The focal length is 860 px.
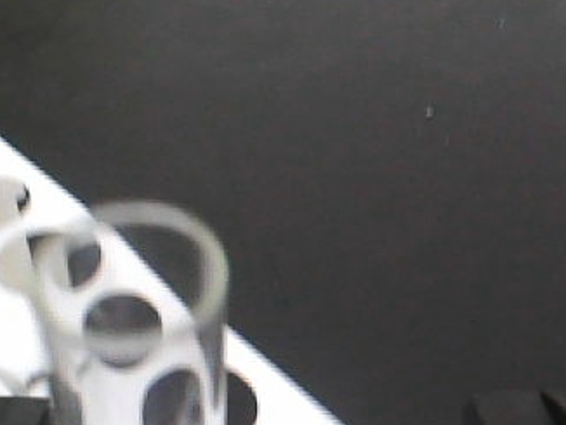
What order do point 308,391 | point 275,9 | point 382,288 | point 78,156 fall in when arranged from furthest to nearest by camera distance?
point 275,9
point 78,156
point 382,288
point 308,391

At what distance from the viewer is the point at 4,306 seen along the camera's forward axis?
0.187 meters

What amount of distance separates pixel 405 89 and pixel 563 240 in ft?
0.405

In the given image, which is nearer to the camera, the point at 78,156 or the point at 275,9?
the point at 78,156

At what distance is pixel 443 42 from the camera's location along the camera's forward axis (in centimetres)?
47.6

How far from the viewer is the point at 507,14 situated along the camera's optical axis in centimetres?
50.3

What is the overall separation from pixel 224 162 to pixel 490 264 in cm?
12.5

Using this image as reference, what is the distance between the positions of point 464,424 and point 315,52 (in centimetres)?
37.1

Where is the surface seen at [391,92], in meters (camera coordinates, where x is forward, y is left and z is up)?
(0.436, -0.055, 0.061)

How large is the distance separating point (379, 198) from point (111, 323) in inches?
9.32

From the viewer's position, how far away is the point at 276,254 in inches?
13.41

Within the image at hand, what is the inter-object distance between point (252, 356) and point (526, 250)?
201mm

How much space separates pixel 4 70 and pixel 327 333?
9.27 inches

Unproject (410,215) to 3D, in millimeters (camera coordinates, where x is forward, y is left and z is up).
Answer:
(363, -54, -2)

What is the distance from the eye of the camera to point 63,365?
88 mm

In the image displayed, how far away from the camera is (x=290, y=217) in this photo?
1.176 feet

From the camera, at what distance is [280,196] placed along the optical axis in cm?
36.9

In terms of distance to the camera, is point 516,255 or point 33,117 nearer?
point 516,255

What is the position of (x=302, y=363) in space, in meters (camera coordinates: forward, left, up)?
(0.298, -0.007, -0.053)

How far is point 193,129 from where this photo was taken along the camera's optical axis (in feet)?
1.326

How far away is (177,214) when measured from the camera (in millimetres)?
356

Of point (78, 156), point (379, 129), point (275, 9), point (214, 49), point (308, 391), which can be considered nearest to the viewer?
point (308, 391)
